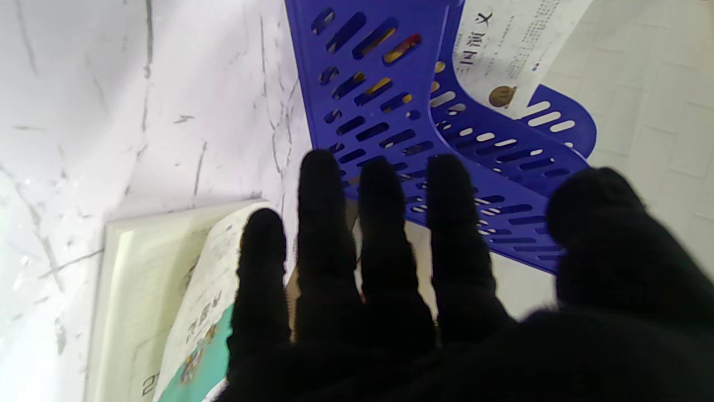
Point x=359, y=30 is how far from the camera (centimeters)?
I'd say 22.3 cm.

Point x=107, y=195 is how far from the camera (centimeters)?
I'd say 16.9 cm.

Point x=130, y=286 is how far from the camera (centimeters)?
I'd say 20.5 cm.

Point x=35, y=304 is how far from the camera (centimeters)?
I'd say 14.9 cm.

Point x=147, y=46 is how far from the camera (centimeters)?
I'd say 16.2 cm.

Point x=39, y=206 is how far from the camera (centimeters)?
I'd say 13.7 cm.

